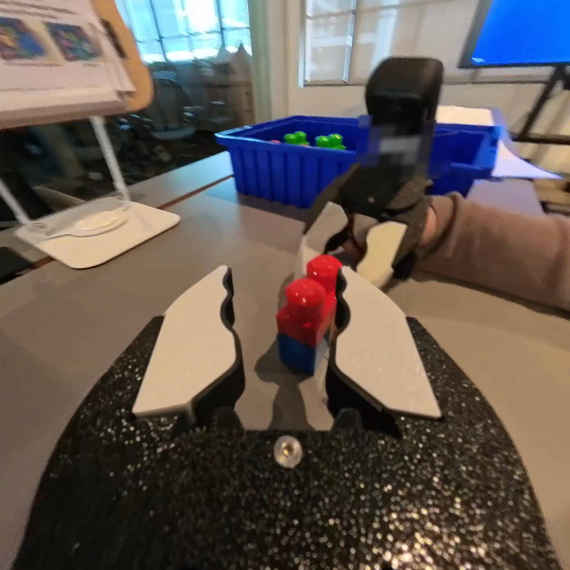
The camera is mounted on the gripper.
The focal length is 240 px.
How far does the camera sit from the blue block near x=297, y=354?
18.3 cm or so.
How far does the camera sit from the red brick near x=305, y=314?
15.5 cm or so.
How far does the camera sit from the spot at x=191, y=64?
327.4 cm or so.
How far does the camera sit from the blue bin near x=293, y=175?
39.2 cm or so.
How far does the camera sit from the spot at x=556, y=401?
17.2 cm or so.
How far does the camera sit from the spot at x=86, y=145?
245.6 cm or so.
